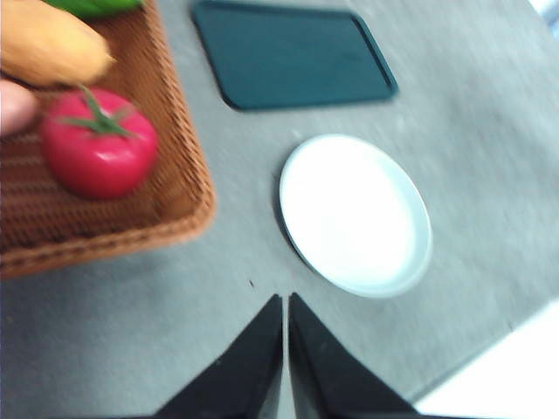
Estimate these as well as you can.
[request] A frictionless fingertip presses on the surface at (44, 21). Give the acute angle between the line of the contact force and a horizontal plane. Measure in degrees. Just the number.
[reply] 85
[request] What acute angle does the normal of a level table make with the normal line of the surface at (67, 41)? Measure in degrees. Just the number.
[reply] 27
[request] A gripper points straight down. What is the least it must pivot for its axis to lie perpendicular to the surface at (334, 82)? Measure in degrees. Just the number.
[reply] 2
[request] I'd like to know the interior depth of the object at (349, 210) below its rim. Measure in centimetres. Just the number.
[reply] 1.3
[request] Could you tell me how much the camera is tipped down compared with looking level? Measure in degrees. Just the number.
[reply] 56
